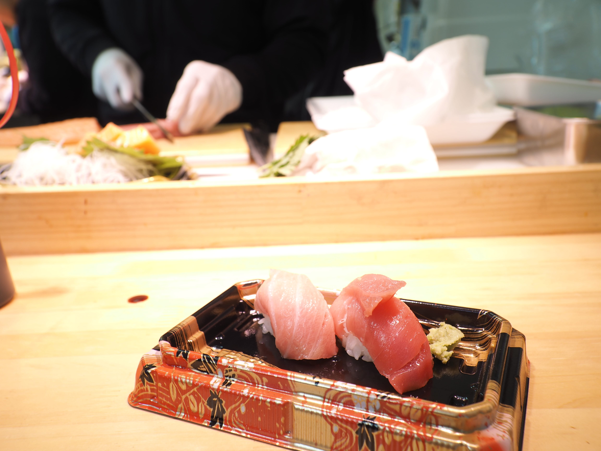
The distance from the camera to the white glove at column 204, row 97 comes out to 75.1 centimetres.
Relative to the camera, the green herb garnish at column 155, row 160 sits at a depth of 60.2 centimetres.
The point at column 396, row 145 sits 52.2 centimetres from the camera.
